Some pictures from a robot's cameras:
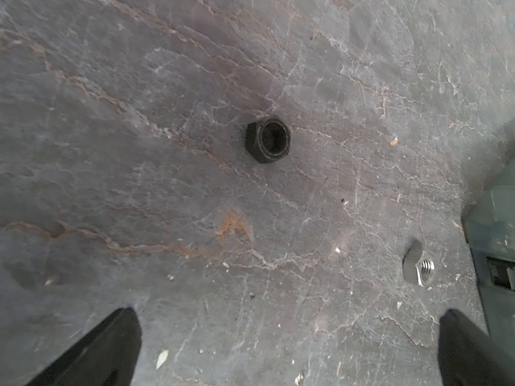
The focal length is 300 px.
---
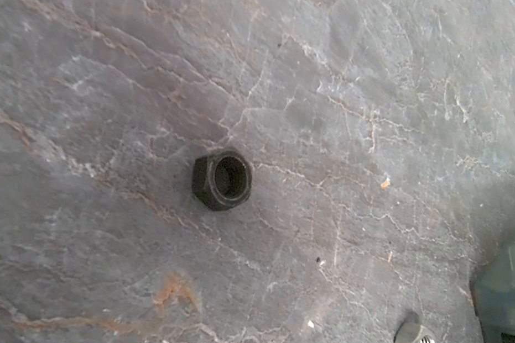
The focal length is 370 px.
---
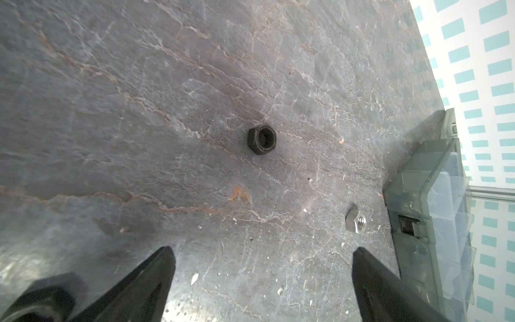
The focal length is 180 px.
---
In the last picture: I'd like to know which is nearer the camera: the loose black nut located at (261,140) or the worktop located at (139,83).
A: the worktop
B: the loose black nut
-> A
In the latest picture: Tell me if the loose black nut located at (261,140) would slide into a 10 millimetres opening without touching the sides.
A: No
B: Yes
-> A
